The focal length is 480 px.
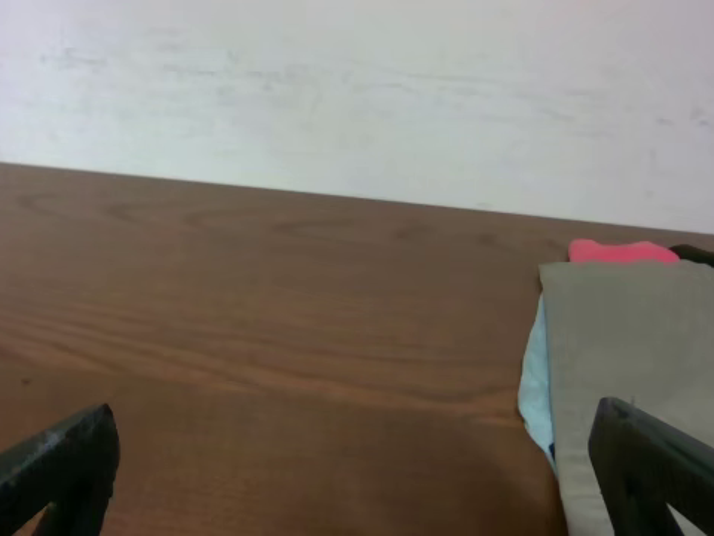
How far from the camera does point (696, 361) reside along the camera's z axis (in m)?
0.35

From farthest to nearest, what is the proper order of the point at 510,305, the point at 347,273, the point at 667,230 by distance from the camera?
1. the point at 667,230
2. the point at 347,273
3. the point at 510,305

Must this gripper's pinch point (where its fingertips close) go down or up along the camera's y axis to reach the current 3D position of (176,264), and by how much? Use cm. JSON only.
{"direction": "up", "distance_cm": 3.8}

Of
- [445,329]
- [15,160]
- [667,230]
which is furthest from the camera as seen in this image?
[15,160]

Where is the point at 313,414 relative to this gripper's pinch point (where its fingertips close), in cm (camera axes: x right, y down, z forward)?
(-2.7, 6.0, 21.7)

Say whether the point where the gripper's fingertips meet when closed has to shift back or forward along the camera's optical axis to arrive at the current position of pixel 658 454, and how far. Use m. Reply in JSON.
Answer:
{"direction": "back", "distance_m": 0.020}

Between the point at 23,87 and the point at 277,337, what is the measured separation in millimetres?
504

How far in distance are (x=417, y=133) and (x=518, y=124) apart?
0.12 meters

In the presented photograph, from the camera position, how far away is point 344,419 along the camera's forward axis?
312 mm

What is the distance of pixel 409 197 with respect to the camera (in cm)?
61.2

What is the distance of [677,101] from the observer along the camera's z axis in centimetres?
52.7

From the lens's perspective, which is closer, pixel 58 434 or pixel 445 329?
pixel 58 434

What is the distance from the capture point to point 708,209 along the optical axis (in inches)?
22.83

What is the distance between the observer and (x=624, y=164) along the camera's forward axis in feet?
1.85

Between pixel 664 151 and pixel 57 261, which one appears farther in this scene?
pixel 664 151

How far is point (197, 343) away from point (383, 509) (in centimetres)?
18.6

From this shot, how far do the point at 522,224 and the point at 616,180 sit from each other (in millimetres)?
120

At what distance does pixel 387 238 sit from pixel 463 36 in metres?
0.23

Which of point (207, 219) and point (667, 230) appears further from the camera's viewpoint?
point (667, 230)

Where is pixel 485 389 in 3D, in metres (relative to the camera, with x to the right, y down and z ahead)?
(0.091, 0.086, 0.343)

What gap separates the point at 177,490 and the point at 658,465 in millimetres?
253

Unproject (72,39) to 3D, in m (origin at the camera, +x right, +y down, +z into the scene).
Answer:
(-0.337, -0.270, 0.559)

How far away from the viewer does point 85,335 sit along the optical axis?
14.25 inches

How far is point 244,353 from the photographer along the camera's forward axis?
358mm

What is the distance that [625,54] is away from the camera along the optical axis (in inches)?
20.07

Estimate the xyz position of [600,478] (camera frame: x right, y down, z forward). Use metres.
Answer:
(0.045, 0.039, 0.090)

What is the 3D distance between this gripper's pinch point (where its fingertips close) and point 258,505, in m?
0.19
